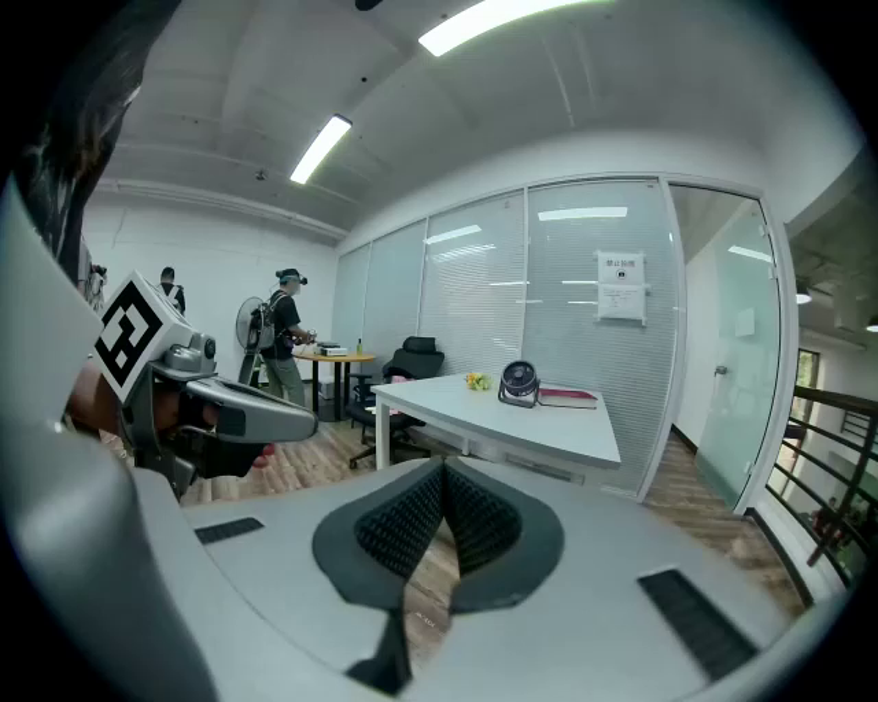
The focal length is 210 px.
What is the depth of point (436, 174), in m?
2.051
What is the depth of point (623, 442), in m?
1.107
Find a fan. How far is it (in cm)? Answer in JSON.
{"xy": [519, 384], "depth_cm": 85.8}
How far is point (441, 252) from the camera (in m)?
2.021
